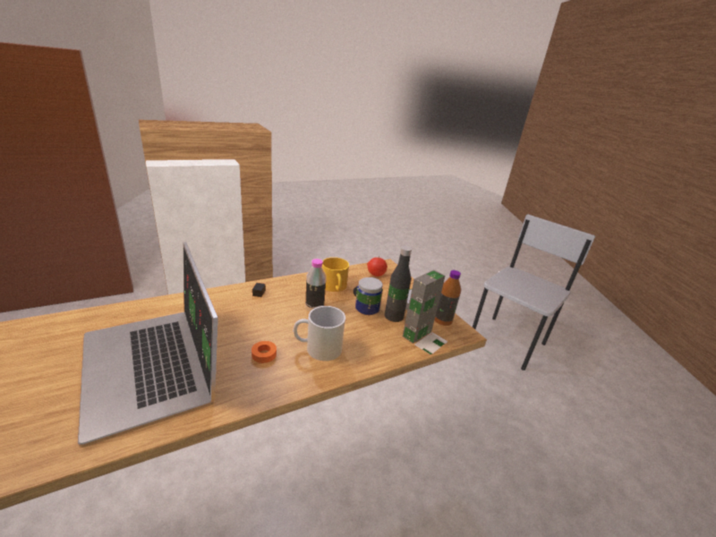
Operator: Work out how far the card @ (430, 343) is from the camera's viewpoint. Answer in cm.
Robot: 103.1cm
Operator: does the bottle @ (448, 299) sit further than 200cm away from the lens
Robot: No
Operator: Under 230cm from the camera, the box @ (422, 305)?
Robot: Yes
